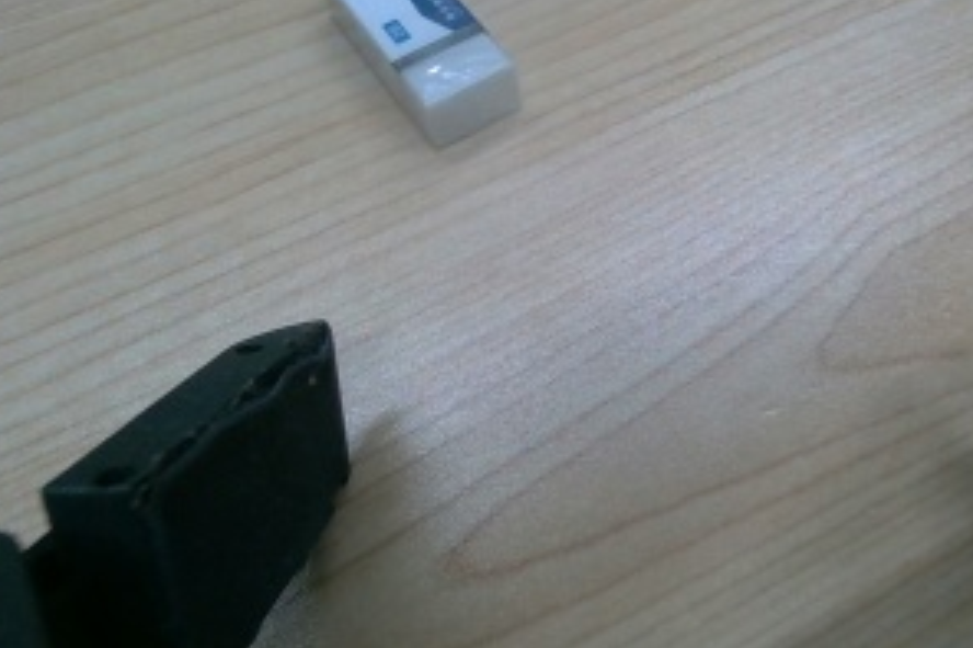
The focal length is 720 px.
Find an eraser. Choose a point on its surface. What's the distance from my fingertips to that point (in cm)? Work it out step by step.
Where the fingertips would meet: pixel (656, 360), depth ~ 11.4 cm
Eraser: pixel (415, 14), depth ~ 12.3 cm
Ahead = object depth - fingertip depth = 12.3 - 11.4 = 0.9 cm
Right of the fingertips ~ -4.1 cm
Down from the fingertips ~ -5.9 cm
Total distance = sqrt(ahead**2 + right**2 + down**2) = sqrt(0.9**2 + (-4.1)**2 + (-5.9)**2) = 7.2 cm
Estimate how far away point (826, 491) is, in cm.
9.8
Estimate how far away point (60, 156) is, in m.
0.124
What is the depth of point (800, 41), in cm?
13.7
